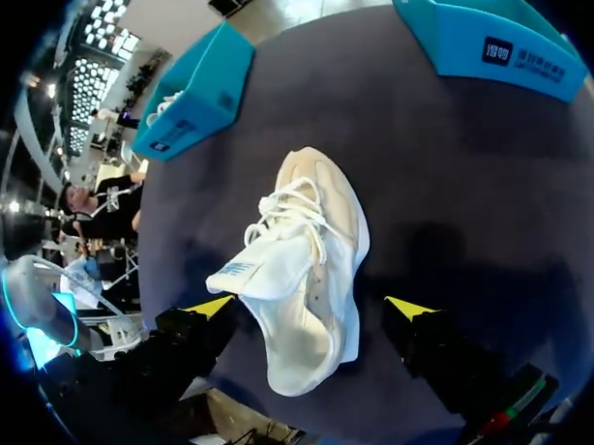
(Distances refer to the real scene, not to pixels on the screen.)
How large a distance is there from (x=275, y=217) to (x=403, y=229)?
15.2 centimetres

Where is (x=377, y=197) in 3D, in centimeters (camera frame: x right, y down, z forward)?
(10.1, -3.1, 24.0)

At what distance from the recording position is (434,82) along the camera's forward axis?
0.205 meters

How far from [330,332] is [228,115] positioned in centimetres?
43.2

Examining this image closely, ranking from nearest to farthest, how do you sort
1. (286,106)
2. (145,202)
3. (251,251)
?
(251,251)
(286,106)
(145,202)

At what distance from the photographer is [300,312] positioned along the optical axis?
0.229 meters

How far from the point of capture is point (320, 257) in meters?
0.165

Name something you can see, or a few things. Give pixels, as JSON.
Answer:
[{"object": "laces", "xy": [292, 206]}]

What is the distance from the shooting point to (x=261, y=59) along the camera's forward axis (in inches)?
15.74

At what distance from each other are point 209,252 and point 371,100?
15.90 inches

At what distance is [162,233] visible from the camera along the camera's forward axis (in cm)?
52.0

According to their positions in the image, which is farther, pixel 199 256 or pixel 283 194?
pixel 199 256

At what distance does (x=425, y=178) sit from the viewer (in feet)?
0.696

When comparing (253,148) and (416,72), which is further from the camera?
(253,148)

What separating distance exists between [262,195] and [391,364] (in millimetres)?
321

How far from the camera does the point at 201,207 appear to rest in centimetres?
41.5

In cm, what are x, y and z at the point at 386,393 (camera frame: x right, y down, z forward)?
(12.4, 24.6, 19.4)

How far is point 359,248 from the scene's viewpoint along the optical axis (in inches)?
8.73
